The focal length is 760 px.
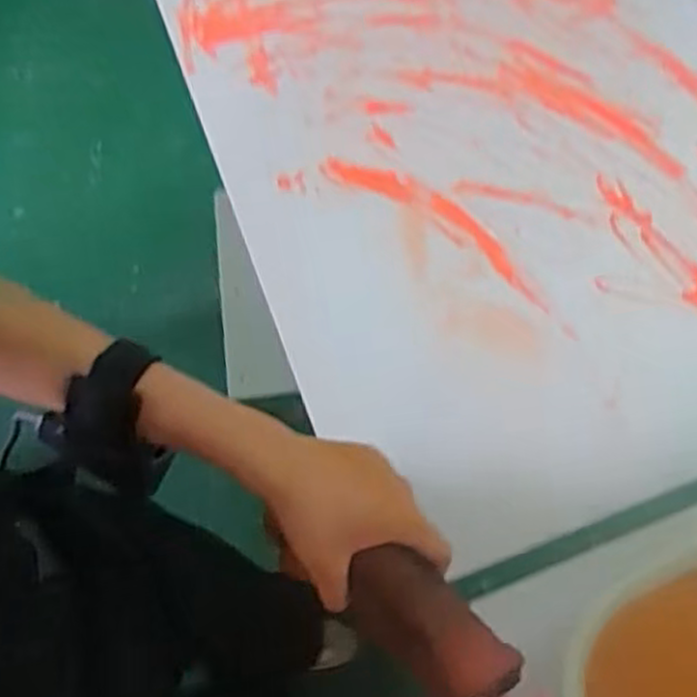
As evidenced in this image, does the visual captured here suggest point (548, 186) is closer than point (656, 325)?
No

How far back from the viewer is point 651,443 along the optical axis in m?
0.65

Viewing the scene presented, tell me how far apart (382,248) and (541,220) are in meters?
0.16

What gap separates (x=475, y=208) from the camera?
75.8 centimetres

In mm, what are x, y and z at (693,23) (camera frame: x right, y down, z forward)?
(386, -362, 829)

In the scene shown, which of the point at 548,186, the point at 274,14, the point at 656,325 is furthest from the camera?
the point at 274,14

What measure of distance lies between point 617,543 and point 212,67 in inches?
24.55

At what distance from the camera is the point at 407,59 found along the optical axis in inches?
32.37

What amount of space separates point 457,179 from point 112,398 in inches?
19.27

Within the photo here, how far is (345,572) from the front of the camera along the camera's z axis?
414mm

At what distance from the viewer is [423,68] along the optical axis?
82.1 cm

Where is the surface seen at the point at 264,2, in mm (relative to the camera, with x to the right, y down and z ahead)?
(-93, -388, 867)

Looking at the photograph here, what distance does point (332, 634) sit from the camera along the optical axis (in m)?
1.21

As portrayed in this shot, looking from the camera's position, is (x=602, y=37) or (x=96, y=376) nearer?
(x=96, y=376)

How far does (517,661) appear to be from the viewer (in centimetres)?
39.4

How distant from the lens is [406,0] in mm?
856

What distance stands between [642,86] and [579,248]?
0.711ft

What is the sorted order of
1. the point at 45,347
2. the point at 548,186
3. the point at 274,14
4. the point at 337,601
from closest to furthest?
1. the point at 45,347
2. the point at 337,601
3. the point at 548,186
4. the point at 274,14

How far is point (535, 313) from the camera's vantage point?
71.2cm

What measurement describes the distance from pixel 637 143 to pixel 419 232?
10.00 inches

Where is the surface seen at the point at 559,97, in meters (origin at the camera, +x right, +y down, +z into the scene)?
(0.228, -0.270, 0.807)

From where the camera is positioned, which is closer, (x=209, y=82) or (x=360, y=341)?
(x=360, y=341)

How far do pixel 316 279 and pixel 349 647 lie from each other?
0.73 m
